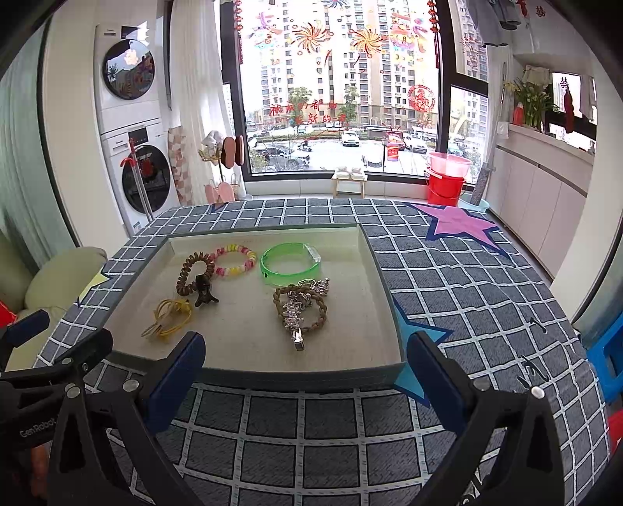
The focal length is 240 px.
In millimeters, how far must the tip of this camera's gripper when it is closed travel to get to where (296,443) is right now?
89

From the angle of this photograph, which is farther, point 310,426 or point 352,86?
point 352,86

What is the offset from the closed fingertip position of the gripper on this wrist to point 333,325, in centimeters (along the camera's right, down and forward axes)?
(2.6, 2.0, 9.0)

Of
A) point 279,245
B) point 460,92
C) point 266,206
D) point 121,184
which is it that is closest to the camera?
point 279,245

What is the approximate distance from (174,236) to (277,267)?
0.577 ft

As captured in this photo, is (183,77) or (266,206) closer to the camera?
(266,206)

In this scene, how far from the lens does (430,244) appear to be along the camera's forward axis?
325 mm

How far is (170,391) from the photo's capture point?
64 mm

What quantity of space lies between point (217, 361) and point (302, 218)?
0.283 m

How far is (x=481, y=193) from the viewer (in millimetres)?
1552

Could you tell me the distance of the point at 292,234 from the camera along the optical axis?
31.6 cm

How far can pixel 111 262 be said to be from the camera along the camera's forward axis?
336 mm

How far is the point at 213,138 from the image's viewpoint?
153.4 cm

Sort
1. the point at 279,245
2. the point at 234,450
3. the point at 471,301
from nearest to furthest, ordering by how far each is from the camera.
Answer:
the point at 234,450 → the point at 471,301 → the point at 279,245

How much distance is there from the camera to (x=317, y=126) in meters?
1.748

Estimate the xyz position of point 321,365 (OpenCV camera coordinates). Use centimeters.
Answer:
(1.3, 8.2, 18.6)

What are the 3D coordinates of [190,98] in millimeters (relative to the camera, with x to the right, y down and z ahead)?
(-938, -1368, 1432)

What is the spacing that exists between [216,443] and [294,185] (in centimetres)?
204.9

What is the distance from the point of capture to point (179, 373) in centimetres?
7.3

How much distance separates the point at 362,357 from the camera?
7.46 inches

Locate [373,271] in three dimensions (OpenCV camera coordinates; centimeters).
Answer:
(7.4, 0.7, 25.2)

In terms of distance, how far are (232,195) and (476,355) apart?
1.861 m

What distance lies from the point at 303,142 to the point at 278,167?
1.060 feet

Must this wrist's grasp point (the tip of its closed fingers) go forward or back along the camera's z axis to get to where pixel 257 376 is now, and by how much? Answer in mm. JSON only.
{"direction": "forward", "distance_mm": 23}

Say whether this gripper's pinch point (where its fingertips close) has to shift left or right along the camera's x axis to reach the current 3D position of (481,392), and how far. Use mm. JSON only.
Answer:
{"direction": "right", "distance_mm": 52}

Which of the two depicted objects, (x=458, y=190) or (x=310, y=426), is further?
(x=458, y=190)

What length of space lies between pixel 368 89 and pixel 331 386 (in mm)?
2058
